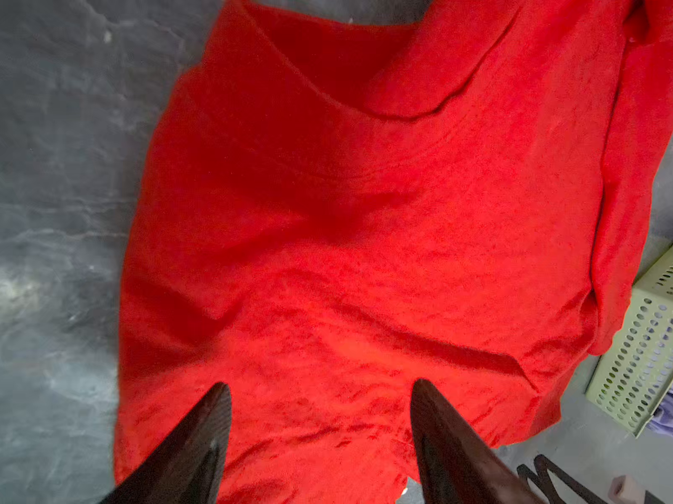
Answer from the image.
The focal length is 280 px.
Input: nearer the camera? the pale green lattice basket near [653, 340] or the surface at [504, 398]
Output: It's the surface at [504, 398].
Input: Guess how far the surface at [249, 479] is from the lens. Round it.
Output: 6 inches or so.
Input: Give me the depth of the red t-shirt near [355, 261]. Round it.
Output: I'd estimate 5 inches.
